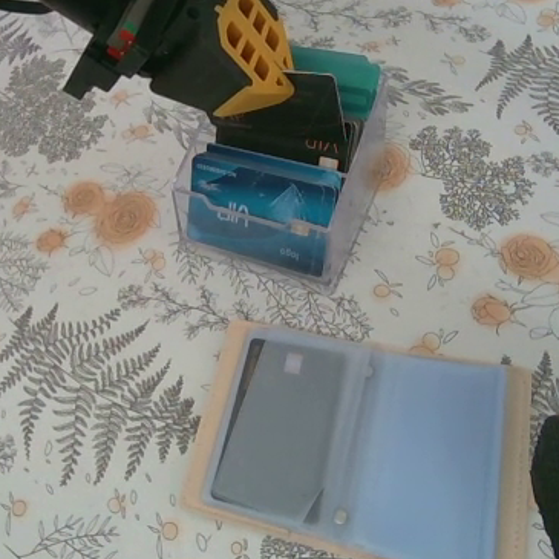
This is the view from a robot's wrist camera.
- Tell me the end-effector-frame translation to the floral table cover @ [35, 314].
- 130 millimeters to the left; 155 millimeters down; 260 millimeters forward
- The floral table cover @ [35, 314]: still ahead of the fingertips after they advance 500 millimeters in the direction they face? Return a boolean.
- False
